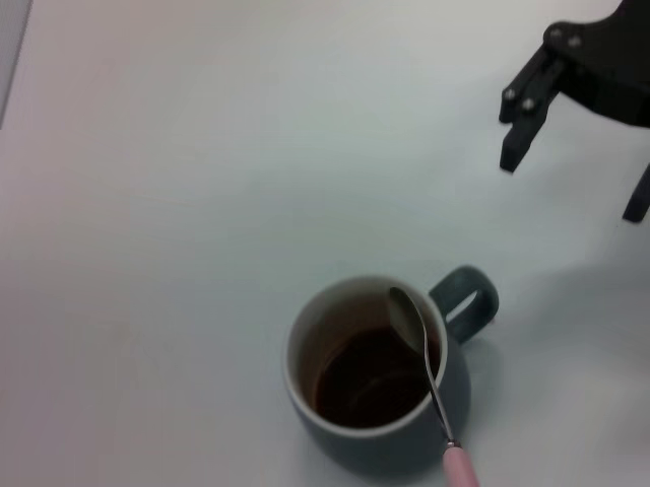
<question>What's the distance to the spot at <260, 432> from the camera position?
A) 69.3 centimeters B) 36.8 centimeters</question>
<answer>B)</answer>
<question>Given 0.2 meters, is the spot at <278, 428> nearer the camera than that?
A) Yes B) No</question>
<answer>B)</answer>
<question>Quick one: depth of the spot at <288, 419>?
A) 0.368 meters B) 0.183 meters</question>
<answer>A)</answer>
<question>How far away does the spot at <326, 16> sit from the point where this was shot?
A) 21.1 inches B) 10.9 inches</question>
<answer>A)</answer>
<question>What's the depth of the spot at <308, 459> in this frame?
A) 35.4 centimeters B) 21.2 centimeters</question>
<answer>A)</answer>
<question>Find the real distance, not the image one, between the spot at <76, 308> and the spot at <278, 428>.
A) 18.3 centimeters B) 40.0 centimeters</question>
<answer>A)</answer>
